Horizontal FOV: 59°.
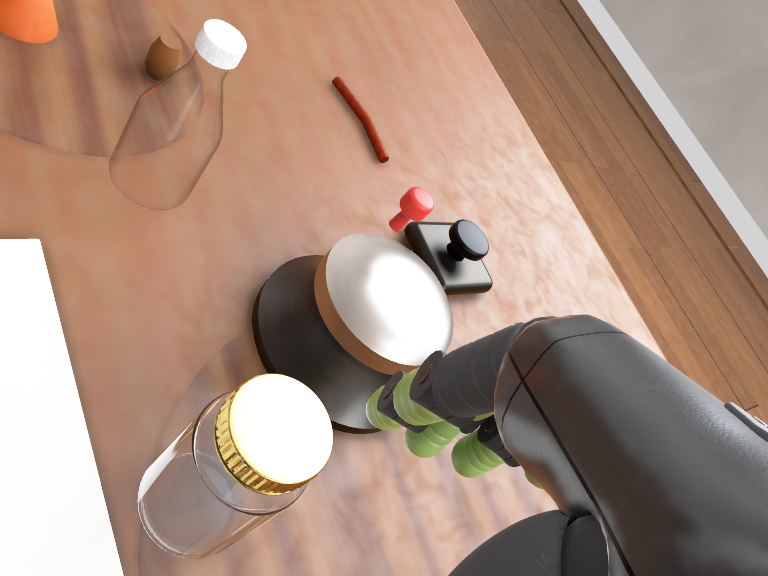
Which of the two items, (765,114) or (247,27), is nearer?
(247,27)

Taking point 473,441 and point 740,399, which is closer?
point 473,441

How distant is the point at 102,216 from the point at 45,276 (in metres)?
0.08

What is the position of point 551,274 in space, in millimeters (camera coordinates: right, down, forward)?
(215, -17, 864)

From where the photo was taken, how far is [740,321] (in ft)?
9.99

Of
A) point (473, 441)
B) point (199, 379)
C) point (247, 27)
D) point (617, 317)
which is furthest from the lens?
point (617, 317)

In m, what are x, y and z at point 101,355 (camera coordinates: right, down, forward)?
(-0.194, 0.046, 0.461)

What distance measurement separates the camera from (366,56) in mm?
891

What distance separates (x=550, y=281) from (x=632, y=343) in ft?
2.46

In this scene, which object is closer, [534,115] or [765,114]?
[534,115]

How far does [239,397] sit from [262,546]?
0.506 feet

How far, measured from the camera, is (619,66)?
4.09 metres

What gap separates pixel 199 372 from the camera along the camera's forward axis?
1.627 feet

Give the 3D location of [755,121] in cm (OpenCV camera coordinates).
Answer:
(218.8, -98.1, 395.8)

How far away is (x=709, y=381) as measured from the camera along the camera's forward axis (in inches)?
100.70

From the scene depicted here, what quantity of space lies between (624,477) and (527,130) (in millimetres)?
1023

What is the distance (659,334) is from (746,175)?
2.04 metres

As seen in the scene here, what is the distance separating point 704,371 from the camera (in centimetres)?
257.8

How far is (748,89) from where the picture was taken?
13.053ft

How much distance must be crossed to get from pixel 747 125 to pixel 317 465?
14.353 feet

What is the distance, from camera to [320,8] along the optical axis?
889mm

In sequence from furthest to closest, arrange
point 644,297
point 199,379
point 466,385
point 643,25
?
point 643,25
point 644,297
point 199,379
point 466,385

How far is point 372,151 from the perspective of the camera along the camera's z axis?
0.78 m
